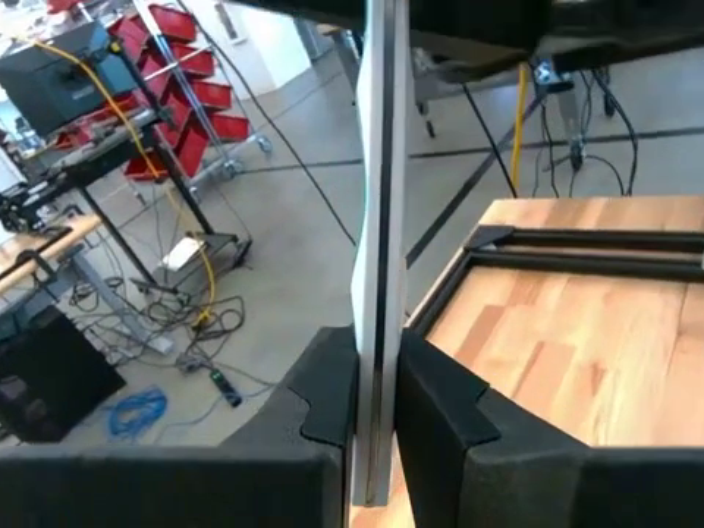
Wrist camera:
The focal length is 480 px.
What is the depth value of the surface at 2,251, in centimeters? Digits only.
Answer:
222.6
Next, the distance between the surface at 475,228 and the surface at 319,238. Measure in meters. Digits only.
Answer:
2.146
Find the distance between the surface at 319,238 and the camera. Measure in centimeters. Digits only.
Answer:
289.0
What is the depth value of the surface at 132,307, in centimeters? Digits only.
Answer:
265.3
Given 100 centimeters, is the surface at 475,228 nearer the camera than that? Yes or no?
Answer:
yes
